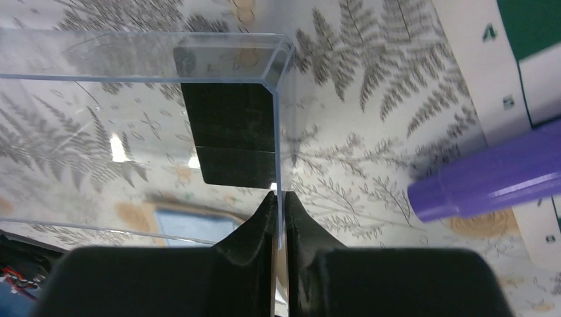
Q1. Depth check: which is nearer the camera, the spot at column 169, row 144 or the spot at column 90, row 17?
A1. spot at column 90, row 17

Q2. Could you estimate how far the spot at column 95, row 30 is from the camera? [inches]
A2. 6.4

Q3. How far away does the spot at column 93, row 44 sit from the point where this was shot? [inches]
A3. 6.2

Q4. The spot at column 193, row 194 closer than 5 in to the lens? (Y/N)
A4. N

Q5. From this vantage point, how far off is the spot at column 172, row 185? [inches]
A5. 9.1

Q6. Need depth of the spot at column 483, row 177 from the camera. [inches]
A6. 5.7

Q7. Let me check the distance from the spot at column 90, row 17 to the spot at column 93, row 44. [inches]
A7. 0.6

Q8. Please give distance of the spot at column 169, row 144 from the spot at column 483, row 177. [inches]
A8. 7.6

